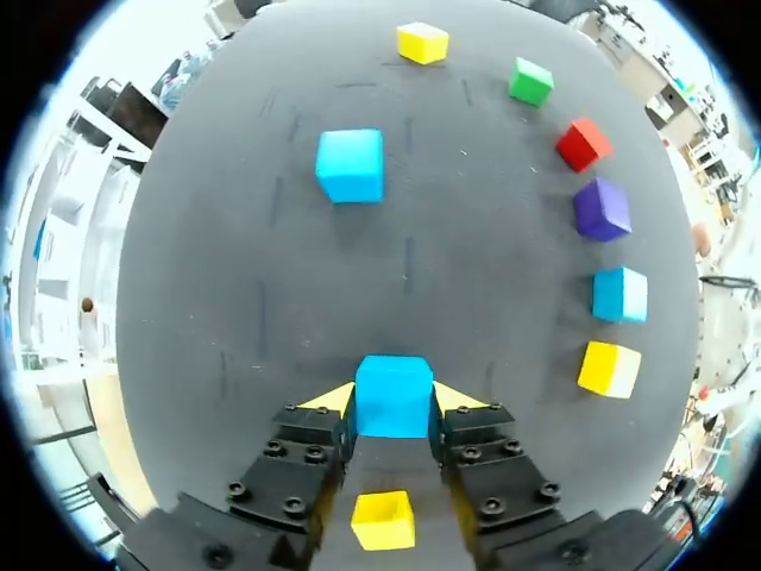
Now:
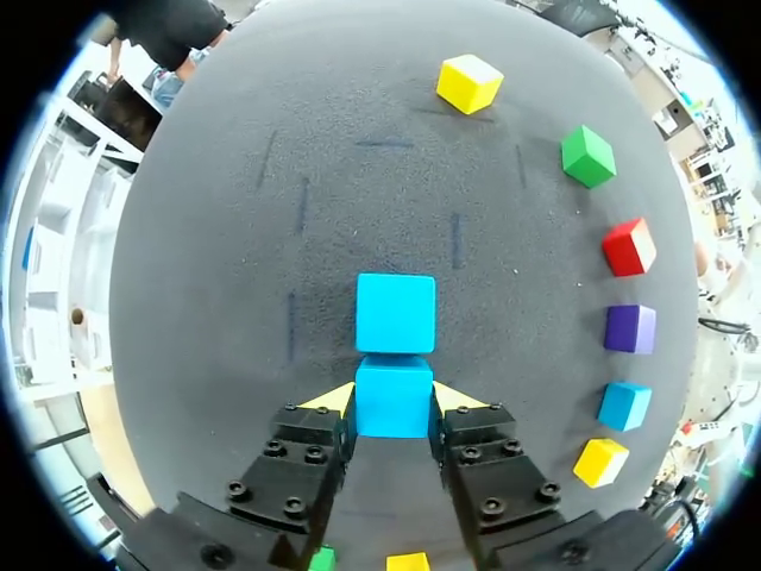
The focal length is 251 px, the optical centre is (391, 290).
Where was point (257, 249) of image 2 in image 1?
[259, 161]
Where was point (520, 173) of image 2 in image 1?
[466, 96]
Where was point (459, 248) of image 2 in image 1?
[413, 141]
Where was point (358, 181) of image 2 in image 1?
[336, 110]
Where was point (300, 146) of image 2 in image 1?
[295, 97]
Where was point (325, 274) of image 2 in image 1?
[308, 167]
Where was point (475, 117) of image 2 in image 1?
[429, 65]
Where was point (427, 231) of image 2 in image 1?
[387, 133]
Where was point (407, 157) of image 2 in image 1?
[373, 93]
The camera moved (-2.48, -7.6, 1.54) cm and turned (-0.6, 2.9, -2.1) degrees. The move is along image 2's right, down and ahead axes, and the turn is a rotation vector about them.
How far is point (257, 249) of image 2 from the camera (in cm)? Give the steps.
Same point in image 1: (259, 161)
Lens distortion: too large to triangulate
Depth by eye ≈ 12.4 cm
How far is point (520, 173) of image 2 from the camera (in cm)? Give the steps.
Same point in image 1: (466, 96)
Lens distortion: too large to triangulate
Depth by eye ≈ 13.1 cm
